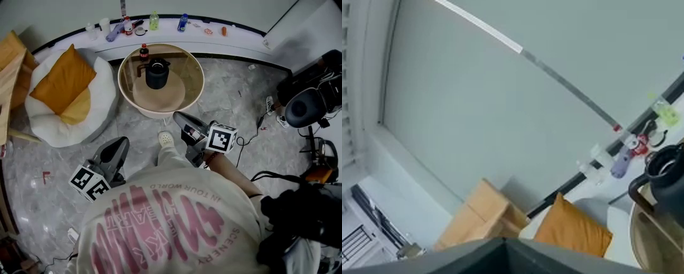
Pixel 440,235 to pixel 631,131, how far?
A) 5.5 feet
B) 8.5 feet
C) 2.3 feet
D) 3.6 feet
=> B) 8.5 feet
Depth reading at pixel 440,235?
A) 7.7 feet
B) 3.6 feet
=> A) 7.7 feet
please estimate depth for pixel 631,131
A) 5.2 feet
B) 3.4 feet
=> B) 3.4 feet
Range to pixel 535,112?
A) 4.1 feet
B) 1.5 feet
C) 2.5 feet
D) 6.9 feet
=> A) 4.1 feet
